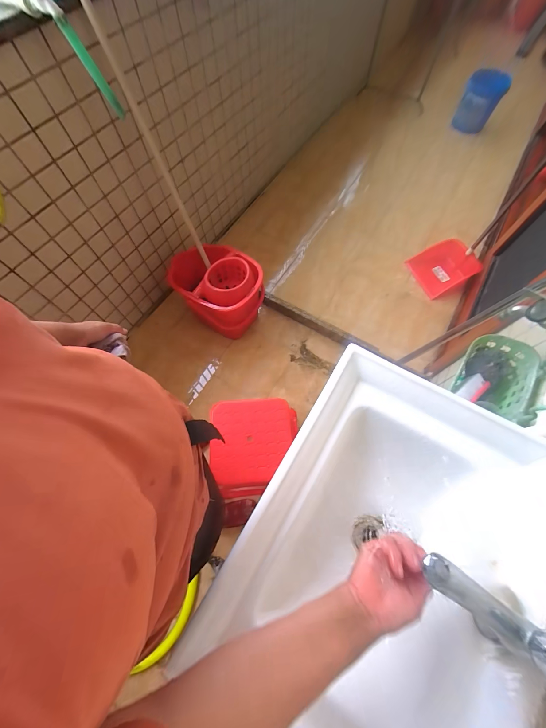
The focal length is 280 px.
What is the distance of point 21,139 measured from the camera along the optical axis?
71.7 centimetres

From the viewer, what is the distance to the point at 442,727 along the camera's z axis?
1.053 ft

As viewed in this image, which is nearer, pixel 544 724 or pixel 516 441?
pixel 544 724

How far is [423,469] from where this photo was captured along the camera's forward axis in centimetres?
46.4

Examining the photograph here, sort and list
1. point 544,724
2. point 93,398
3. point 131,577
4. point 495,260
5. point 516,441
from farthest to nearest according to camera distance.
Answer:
point 495,260, point 516,441, point 544,724, point 93,398, point 131,577

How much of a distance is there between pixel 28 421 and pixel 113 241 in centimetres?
118.1

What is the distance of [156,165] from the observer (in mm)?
1061

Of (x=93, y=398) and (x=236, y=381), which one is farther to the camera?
(x=236, y=381)

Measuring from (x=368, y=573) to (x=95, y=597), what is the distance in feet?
1.00

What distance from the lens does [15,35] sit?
62.4 cm

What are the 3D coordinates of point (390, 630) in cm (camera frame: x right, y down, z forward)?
(12.1, 27.5, 28.7)

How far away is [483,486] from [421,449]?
3.67 inches

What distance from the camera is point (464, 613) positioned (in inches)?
14.75

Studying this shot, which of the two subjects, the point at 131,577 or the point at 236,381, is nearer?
the point at 131,577

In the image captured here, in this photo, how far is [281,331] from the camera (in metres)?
1.37

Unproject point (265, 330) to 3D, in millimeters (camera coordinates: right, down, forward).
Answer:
(-36, -164, 1378)

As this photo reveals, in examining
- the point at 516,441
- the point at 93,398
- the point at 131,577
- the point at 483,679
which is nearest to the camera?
the point at 131,577

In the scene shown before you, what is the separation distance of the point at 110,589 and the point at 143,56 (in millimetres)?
1377

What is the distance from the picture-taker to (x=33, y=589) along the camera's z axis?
0.353 feet

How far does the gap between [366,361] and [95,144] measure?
1.07 m

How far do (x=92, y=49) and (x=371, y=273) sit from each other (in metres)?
1.36

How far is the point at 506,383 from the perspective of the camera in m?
0.65

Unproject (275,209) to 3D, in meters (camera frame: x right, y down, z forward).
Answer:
(0.014, -0.890, 1.603)
